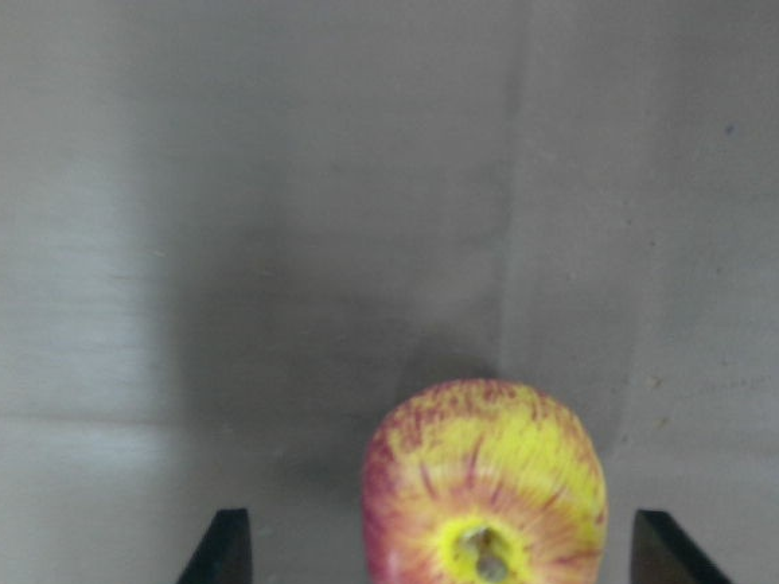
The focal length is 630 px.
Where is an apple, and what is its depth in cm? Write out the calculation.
Pixel: (485, 503)
Edge pixels: (363, 512), (607, 512)
Apparent size = 607 − 363 = 244 px
Real size ≈ 5.8 cm
Depth = focal length × real size / apparent size = 630 × 5.8 / 244 = 15.0 cm
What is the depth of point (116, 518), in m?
0.218
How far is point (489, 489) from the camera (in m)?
0.142
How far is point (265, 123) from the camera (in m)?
0.181
